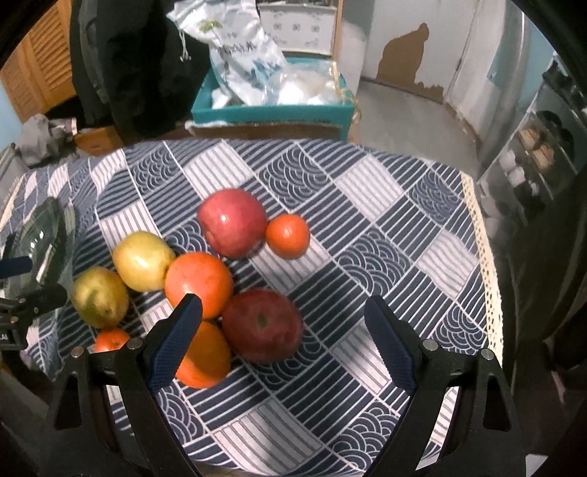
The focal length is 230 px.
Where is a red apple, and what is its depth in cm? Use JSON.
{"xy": [233, 219], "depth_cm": 19.9}
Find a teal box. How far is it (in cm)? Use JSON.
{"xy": [339, 115], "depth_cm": 42.1}
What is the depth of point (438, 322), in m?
0.205
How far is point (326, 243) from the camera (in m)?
0.262
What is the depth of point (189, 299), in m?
0.100
